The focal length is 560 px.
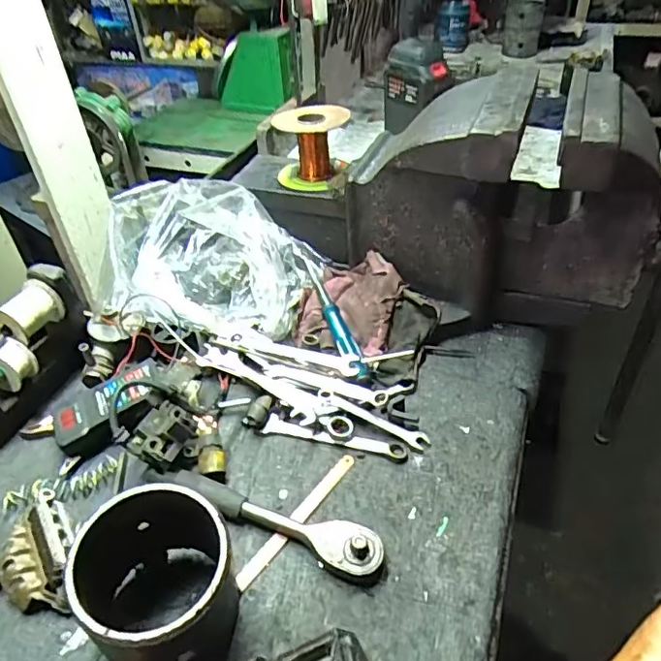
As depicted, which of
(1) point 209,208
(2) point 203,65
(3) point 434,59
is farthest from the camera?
(2) point 203,65

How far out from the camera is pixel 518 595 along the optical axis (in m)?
1.244

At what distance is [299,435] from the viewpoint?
0.608m

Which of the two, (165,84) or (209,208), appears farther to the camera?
(165,84)

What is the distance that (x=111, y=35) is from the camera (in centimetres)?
169.0

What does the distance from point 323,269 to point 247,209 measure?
0.122 meters

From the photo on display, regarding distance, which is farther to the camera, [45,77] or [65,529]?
[45,77]

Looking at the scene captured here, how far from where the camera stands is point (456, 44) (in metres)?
1.510

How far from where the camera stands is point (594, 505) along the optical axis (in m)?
1.371

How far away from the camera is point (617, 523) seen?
1348 mm

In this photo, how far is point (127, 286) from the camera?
66.8cm

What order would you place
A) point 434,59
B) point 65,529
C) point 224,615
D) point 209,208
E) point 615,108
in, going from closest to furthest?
point 224,615, point 65,529, point 615,108, point 209,208, point 434,59

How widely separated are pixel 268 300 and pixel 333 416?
7.47 inches

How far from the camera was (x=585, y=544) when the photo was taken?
131.8cm

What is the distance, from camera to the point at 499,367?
66.1 cm

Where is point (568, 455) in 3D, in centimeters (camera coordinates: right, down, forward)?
(60.6, 31.7, 142.1)

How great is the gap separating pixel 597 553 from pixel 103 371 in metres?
1.202

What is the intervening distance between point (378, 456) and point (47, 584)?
1.046ft

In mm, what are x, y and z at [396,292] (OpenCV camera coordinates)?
(81, -47, 679)

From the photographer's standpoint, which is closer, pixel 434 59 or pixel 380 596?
pixel 380 596

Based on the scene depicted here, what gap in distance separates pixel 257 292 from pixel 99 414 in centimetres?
24.1

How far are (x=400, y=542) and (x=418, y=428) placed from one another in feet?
0.409

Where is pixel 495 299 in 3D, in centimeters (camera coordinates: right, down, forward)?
(20.4, -3.8, 69.0)
